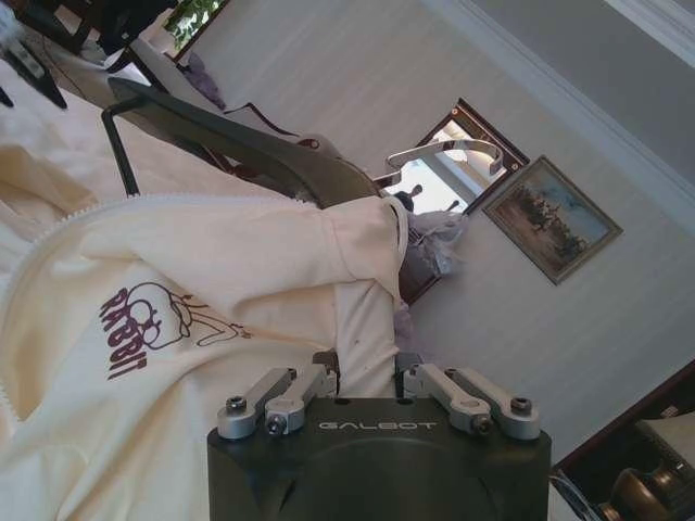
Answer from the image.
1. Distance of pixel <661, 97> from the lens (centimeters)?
252 centimeters
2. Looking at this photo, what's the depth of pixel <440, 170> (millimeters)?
3397 millimeters
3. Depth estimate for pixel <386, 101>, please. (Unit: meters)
3.57 meters
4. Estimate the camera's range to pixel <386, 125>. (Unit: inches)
140 inches
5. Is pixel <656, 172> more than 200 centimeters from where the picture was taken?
yes
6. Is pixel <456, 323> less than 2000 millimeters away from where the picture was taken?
no
